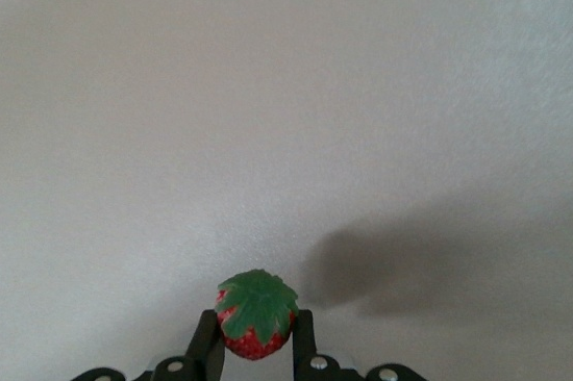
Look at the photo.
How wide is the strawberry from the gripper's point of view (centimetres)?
2.9 cm.

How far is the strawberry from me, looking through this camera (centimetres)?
14.1 cm.

